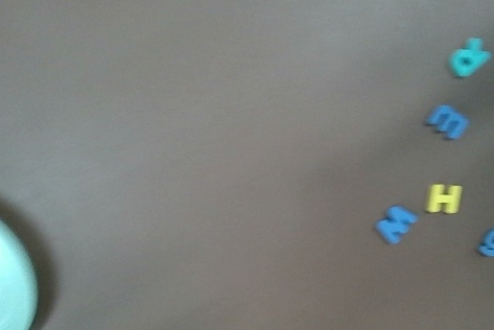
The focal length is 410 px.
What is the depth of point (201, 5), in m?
0.392
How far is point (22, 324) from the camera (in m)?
0.429
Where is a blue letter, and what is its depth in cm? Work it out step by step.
Pixel: (393, 227)
Opposite edges: (383, 237), (406, 210)
Span in pixels = sqrt((406 - 383)^2 + (237 - 210)^2) = 35 px
Actual span ≈ 3.9 cm
Depth = focal length * actual span / span in pixels = 410 * 3.9 / 35 = 45.7 cm
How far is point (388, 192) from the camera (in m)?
0.447
